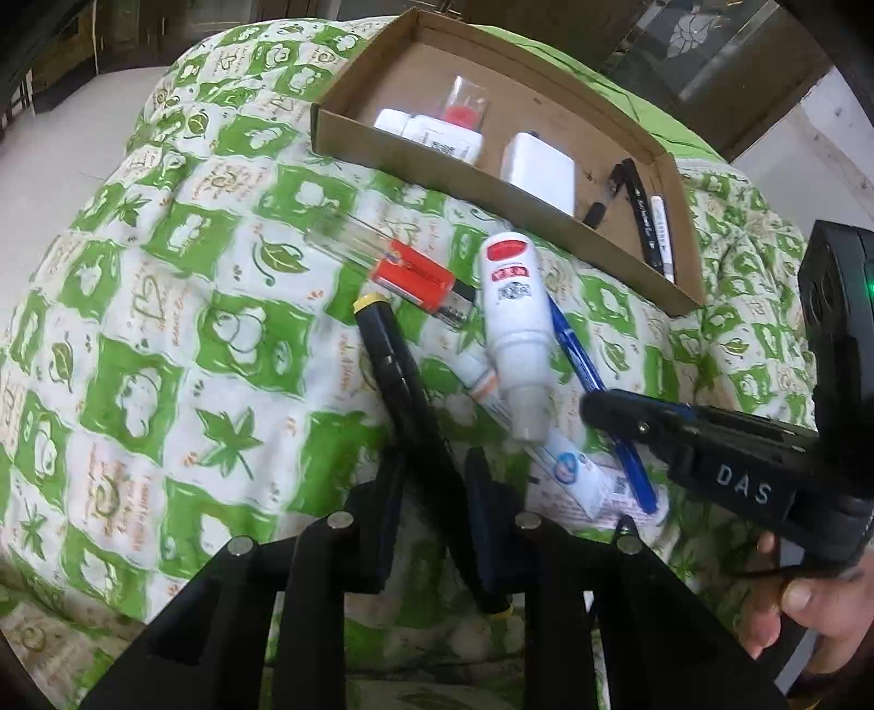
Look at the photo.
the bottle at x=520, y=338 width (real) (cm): 3
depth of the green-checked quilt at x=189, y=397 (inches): 4
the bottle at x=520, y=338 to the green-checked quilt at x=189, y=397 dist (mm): 126
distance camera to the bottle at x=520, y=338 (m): 0.13
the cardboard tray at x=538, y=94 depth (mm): 232
